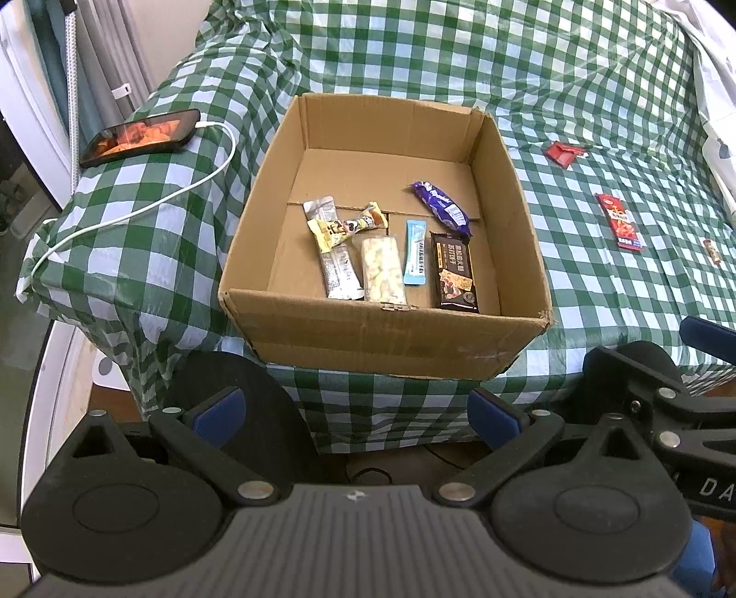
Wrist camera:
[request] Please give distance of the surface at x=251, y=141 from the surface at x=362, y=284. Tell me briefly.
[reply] roughly 30.4cm
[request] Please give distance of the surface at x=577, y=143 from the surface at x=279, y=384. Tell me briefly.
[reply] roughly 76.4cm
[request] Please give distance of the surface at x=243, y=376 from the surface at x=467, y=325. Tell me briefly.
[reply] roughly 22.9cm
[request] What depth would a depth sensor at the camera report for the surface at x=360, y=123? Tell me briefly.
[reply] 45.0cm, roughly.
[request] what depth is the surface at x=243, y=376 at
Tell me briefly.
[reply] Looks like 34.1cm.
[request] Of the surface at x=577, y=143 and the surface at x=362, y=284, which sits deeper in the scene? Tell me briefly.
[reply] The surface at x=577, y=143, I'd say.
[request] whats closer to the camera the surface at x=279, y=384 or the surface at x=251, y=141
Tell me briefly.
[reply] It's the surface at x=279, y=384.
